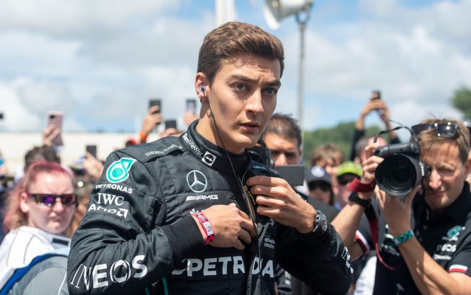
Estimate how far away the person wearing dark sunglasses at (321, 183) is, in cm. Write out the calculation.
Opposite edges: (317, 165), (324, 203)
Real span ~ 36.7 cm
Span in pixels = sqrt((324 - 317)**2 + (203 - 165)**2) = 39 px
Focal length ~ 530 px
Depth = focal length * real span / span in pixels = 530 * 36.7 / 39 = 498.7 cm
